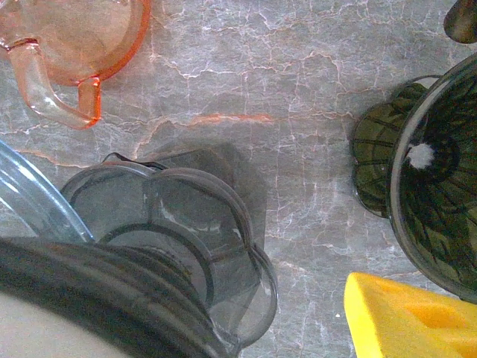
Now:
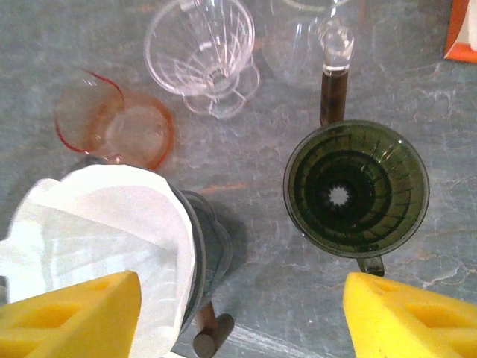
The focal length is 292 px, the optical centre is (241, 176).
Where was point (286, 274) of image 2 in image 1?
[316, 257]
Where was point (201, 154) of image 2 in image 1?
[201, 53]
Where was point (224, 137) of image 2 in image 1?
[245, 27]
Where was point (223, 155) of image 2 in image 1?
[241, 61]
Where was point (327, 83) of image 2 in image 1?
out of view
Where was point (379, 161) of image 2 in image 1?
out of view
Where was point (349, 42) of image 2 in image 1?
out of view
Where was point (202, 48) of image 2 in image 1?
out of view
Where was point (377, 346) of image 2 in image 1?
on the gripper
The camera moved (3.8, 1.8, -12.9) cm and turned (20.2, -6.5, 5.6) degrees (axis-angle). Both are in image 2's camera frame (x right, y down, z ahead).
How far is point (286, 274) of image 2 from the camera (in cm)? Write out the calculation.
In image 1: (316, 257)
Lens distortion: small
Corrected for the turn = (316, 257) rotated by (-20.2, 6.5, -5.6) degrees = (386, 380)
Shift in y = 380 - 274 = 106 px
Pixels from centre = 380 - 176 = 204 px
Depth = (focal length × move down - pixels from centre × move ahead) / shift = (292 × 1.8 - 204 × (-12.9)) / 106 = (525.6 - (-2631.6)) / 106 = 3157.2 / 106 = 29.8 cm
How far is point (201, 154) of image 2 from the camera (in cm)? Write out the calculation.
In image 1: (201, 53)
Lens distortion: small
Corrected for the turn = (201, 53) rotated by (-20.2, 6.5, -5.6) degrees = (230, 166)
Shift in x = 230 - 201 = 29 px
Pixels from centre = 230 - 241 = -11 px
Depth = (focal length × move right - pixels from centre × move ahead) / shift = (292 × 3.8 - (-11) × (-12.9)) / 29 = (1109.6 - 141.9) / 29 = 967.7 / 29 = 33.4 cm
